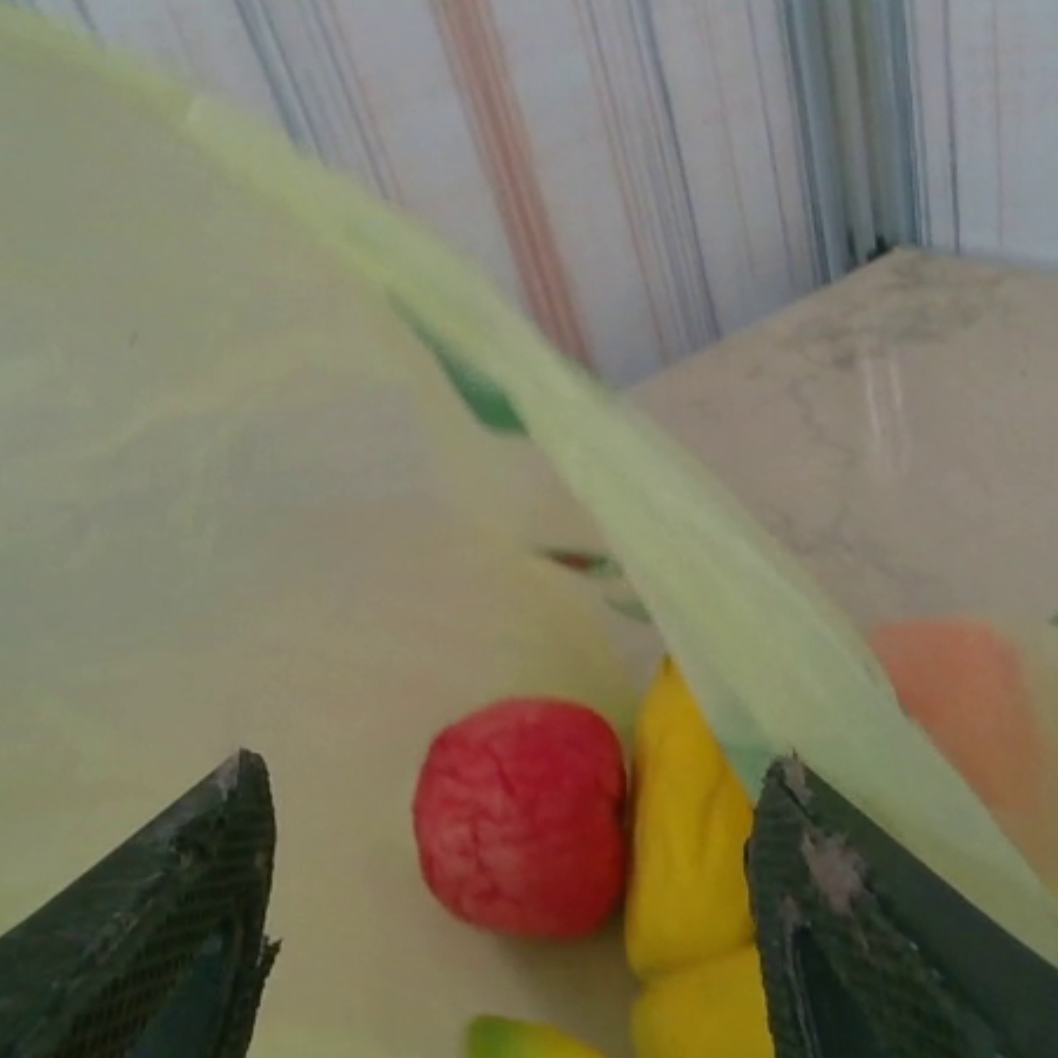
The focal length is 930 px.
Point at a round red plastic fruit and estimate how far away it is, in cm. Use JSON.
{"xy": [517, 812], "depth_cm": 24.0}
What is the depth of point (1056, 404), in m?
0.429
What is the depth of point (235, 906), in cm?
8.2
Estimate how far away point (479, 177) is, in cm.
56.5
